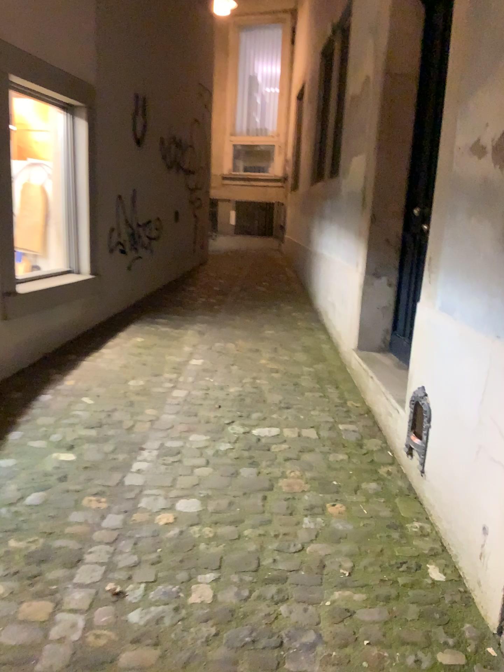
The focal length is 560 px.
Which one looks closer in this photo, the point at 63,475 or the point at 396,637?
the point at 396,637

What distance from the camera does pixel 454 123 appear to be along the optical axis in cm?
199

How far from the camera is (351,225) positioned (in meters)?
3.67

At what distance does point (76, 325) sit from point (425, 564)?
2.89m

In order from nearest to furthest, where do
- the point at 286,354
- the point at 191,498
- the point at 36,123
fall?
the point at 191,498 < the point at 286,354 < the point at 36,123

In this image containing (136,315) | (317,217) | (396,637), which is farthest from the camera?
(317,217)

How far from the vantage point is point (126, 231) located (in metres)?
4.70

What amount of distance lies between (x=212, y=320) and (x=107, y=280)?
34.7 inches

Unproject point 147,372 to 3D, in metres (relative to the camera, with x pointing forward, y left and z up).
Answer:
(3.36, 0.62, -0.26)

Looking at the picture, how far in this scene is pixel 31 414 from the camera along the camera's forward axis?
8.95 ft

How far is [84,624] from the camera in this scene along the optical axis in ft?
5.10

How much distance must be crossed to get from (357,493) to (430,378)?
544 mm

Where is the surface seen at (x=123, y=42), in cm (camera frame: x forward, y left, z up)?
(438, 100, 224)

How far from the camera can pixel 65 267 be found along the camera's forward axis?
412 cm

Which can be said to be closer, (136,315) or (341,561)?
(341,561)

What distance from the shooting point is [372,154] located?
3230 millimetres

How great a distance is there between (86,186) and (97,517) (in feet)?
8.68

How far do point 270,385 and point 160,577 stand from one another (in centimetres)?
162

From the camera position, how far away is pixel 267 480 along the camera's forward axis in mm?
2289

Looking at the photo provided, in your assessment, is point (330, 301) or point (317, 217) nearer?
point (330, 301)

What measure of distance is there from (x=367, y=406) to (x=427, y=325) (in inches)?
38.0

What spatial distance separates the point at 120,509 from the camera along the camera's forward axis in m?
2.07

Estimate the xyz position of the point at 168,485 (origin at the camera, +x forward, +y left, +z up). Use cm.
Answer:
(223, 33, -63)
